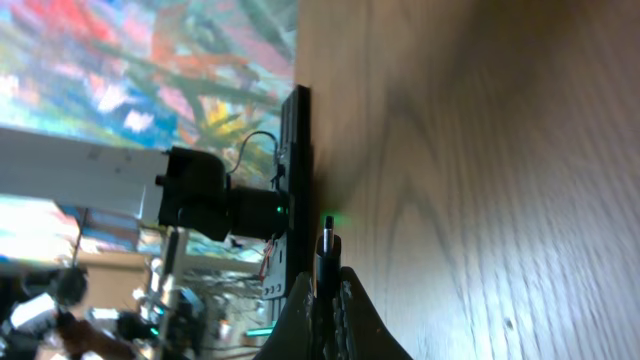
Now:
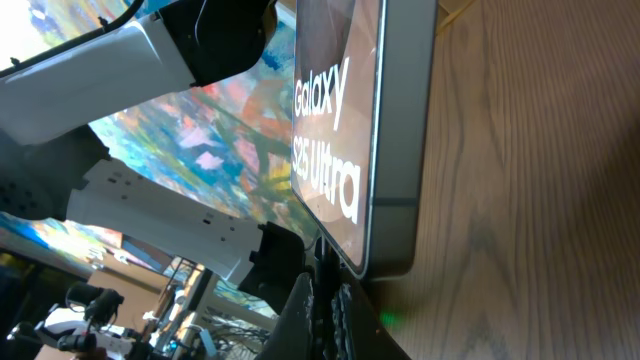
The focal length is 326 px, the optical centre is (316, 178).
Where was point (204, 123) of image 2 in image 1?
[115, 78]
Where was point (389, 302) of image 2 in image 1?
[326, 200]
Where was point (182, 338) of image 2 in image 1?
[167, 302]
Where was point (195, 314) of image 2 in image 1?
[173, 277]
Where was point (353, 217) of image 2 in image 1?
moved
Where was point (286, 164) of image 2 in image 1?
[221, 104]
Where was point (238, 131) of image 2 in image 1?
[157, 78]
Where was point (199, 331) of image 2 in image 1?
[182, 292]
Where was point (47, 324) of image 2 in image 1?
[12, 327]
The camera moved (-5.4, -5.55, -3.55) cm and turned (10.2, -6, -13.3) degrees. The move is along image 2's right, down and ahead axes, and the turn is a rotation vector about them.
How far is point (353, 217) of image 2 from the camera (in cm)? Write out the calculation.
Match in image 1: it moved, so can't triangulate
Depth by eye ≈ 6.0 cm
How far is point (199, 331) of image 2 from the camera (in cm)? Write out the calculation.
Match in image 1: (182, 292)
Lens distortion: small
Corrected for the turn = (182, 292) rotated by (-10.2, 6, 13.3) degrees = (182, 323)
Shift in x = 182 - 199 = -17 px
Pixels from centre = 182 - 316 = -134 px
Depth = (focal length · move right - pixels from centre · move ahead) / shift = (326 · (-5.4) - (-134) · (-3.55)) / (-17) = (-1760.4 - 475.7) / (-17) = -2236.1 / (-17) = 131.5 cm
